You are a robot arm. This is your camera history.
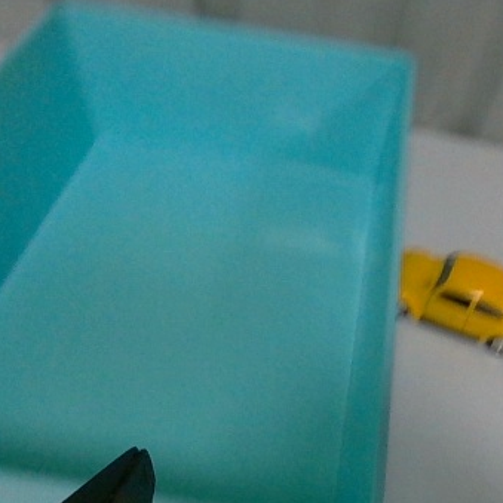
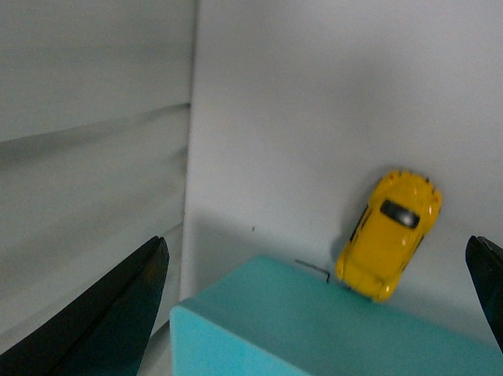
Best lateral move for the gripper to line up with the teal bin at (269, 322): left.
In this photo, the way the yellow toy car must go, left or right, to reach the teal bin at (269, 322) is left.
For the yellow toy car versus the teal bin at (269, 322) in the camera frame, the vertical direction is up.
